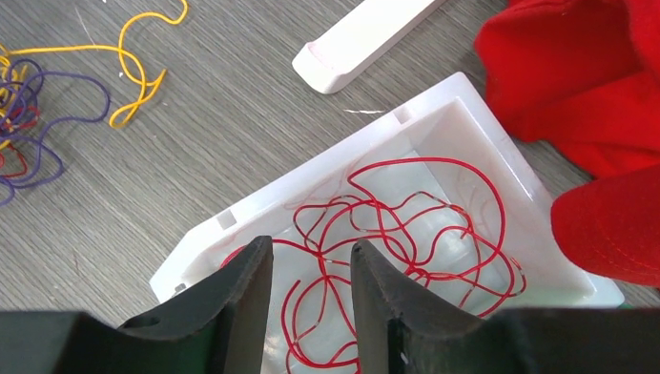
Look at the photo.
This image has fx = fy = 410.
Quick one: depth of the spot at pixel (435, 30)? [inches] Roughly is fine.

Estimated at 11 in.

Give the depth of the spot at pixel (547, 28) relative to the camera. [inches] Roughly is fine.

Estimated at 6 in.

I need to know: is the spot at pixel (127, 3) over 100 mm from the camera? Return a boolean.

True

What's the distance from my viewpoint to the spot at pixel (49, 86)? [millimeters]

About 261 mm.

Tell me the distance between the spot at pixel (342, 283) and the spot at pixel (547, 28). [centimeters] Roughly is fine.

The distance is about 16 cm.

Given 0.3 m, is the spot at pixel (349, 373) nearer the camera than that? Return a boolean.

True

